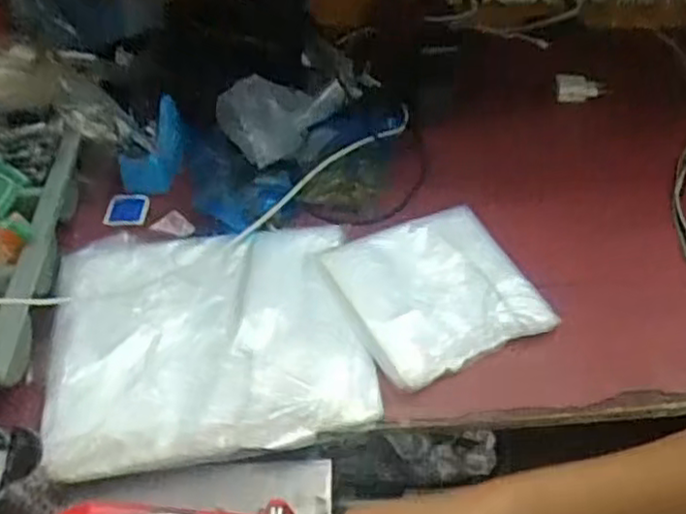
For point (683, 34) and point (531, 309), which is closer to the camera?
point (531, 309)

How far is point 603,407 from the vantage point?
0.71m

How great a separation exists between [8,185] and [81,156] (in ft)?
0.47

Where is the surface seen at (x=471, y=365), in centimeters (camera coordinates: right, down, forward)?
(14.1, 11.9, 74.7)

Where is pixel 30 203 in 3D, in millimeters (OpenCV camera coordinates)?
(-337, -56, 819)

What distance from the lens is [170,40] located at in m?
1.12

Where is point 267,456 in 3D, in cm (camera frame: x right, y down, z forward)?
(-7.4, 20.1, 70.4)

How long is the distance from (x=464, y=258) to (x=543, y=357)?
0.15 metres

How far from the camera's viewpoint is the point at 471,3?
127.6 centimetres

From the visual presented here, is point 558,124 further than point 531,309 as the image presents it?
Yes

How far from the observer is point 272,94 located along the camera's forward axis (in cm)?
91.1

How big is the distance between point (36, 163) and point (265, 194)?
252mm

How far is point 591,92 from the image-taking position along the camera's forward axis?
1.11 m

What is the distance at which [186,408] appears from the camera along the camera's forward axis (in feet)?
2.31

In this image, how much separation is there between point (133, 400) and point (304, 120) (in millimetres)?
433

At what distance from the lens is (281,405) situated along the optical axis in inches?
27.71

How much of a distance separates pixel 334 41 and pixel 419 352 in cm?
45.6

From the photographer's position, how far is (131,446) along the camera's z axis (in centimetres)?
68.3

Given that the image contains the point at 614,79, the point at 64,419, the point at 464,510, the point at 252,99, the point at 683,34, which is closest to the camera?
the point at 464,510

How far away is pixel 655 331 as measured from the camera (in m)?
0.79

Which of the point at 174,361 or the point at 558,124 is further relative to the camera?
the point at 558,124

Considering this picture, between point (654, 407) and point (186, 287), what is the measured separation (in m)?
0.54

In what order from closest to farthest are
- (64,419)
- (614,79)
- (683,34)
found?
1. (64,419)
2. (683,34)
3. (614,79)
